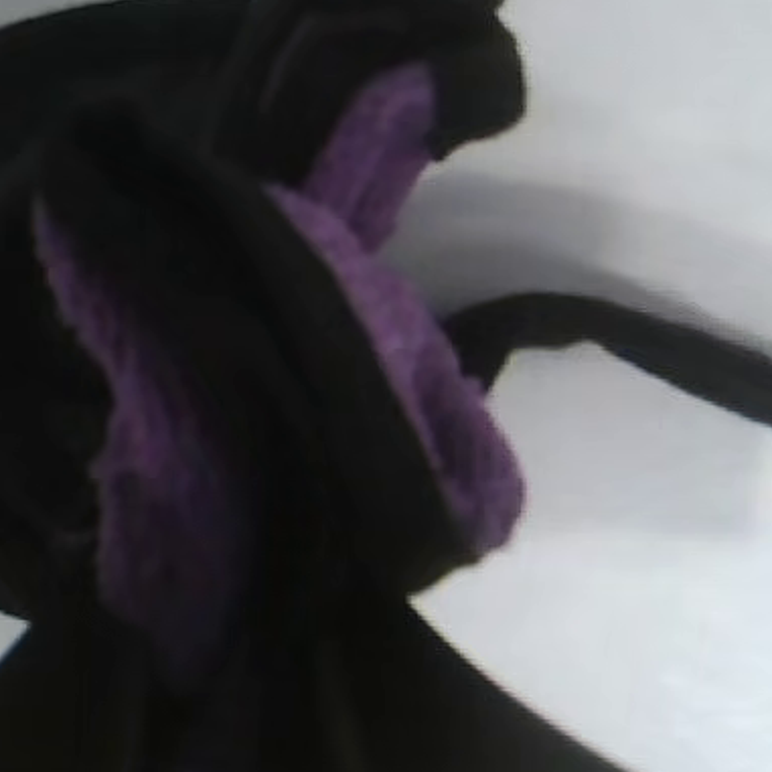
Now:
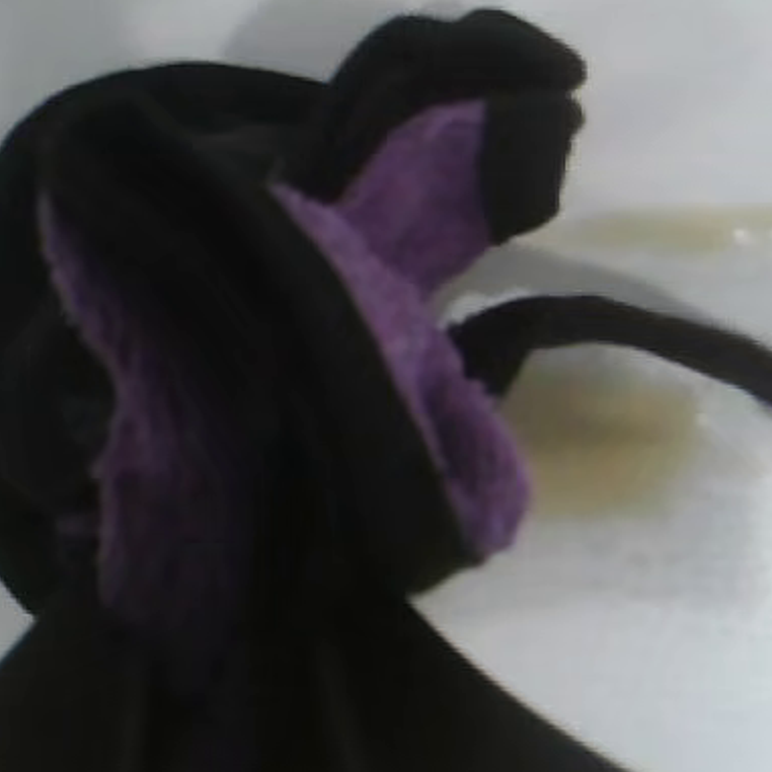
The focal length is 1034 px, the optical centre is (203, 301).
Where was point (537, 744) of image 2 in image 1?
on the gripper
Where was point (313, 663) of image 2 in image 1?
on the gripper
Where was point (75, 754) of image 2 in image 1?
on the gripper
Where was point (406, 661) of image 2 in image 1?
on the gripper
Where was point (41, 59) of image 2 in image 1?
out of view
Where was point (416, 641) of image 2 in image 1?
on the gripper
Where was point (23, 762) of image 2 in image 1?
on the gripper
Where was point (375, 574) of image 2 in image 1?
on the gripper
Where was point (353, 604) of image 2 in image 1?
on the gripper
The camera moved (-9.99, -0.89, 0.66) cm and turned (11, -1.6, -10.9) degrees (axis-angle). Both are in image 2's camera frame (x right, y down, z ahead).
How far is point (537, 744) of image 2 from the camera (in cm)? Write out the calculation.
Match in image 1: it moves with the camera, so can't triangulate
Estimated depth ≈ 6.9 cm
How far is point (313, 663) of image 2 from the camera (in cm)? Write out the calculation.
Match in image 1: it moves with the camera, so can't triangulate
Estimated depth ≈ 8.2 cm
